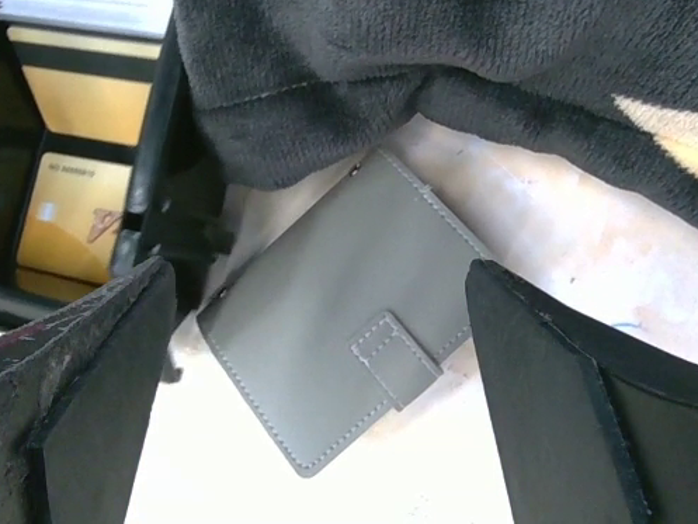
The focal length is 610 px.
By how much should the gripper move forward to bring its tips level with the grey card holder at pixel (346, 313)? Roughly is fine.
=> 3 cm
